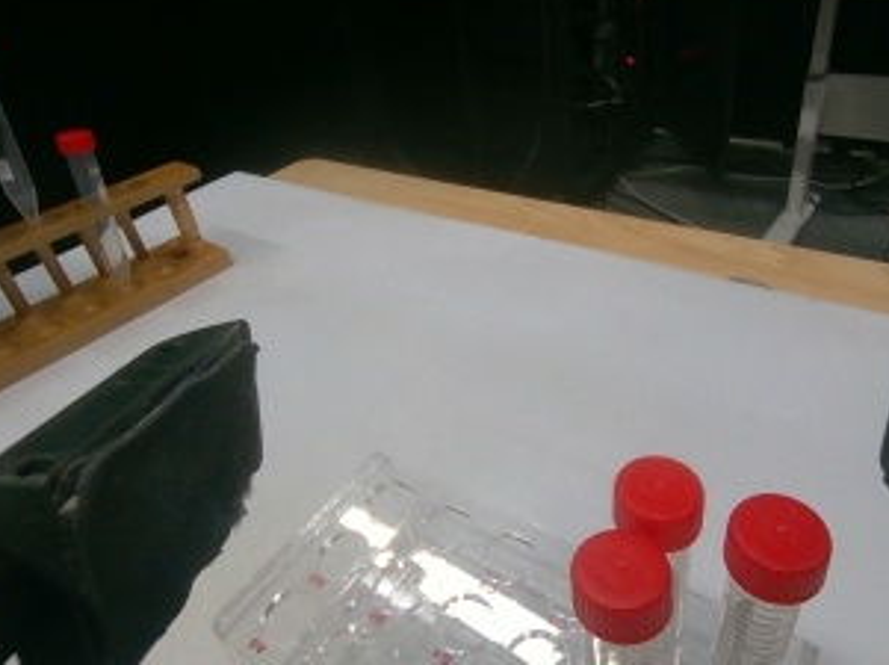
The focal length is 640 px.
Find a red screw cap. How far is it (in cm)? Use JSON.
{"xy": [660, 492], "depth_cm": 14.6}
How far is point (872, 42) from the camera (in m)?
1.600
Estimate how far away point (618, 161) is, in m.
2.054
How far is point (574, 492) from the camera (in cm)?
30.4
